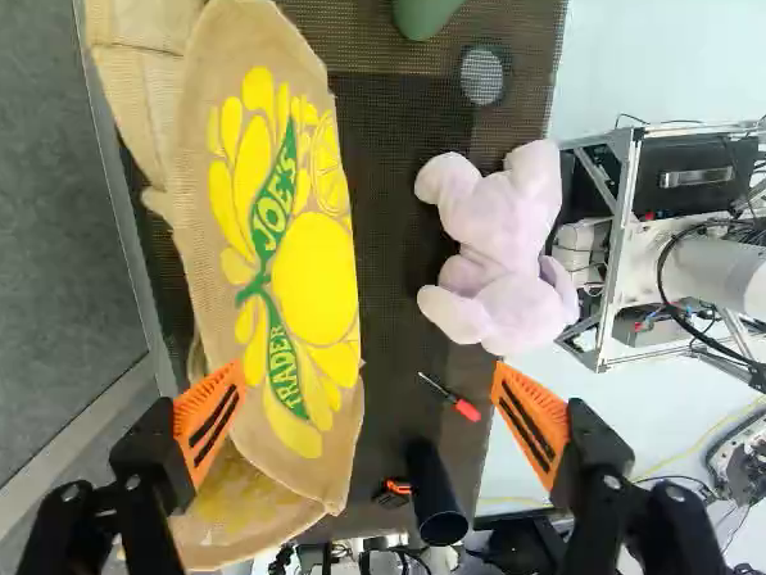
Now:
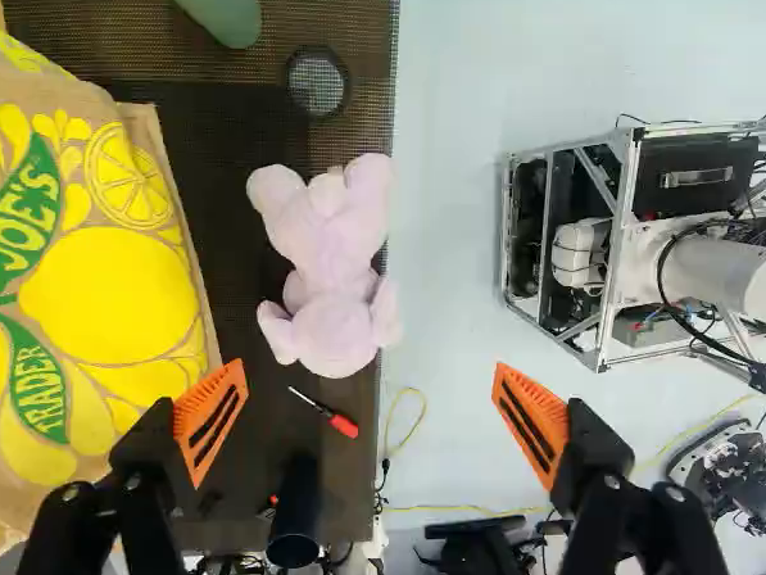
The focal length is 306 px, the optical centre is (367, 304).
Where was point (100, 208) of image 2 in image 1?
[314, 194]
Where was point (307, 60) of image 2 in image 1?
[476, 54]
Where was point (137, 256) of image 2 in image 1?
[330, 241]
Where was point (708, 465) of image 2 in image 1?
[749, 450]
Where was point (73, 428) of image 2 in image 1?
[309, 404]
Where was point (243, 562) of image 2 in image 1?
[334, 551]
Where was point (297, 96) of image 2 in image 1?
[463, 87]
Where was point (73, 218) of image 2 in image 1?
[300, 202]
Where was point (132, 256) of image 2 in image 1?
[327, 241]
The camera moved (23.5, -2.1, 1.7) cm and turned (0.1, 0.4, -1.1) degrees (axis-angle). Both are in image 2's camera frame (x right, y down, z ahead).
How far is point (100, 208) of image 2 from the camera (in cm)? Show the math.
Match in image 1: (314, 194)
Lens distortion: small
With the camera's turn undone = (314, 194) rotated by (-0.1, -0.4, 1.1) degrees = (314, 193)
Parallax in x = 314 - 100 = 214 px
Pixels from centre = 314 - 367 = -53 px
Depth = (focal length * move right - pixels from centre * move ahead) / parallax = (306 * 23.5 - (-53) * 1.7) / 214 = (7191 - (-90.1)) / 214 = 7281.1 / 214 = 34.0 cm
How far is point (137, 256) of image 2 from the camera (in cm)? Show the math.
Match in image 1: (330, 241)
Lens distortion: small
With the camera's turn undone = (330, 241) rotated by (-0.1, -0.4, 1.1) degrees = (329, 241)
Parallax in x = 329 - 137 = 192 px
Pixels from centre = 329 - 367 = -38 px
Depth = (focal length * move right - pixels from centre * move ahead) / parallax = (306 * 23.5 - (-38) * 1.7) / 192 = (7191 - (-64.6)) / 192 = 7255.6 / 192 = 37.8 cm
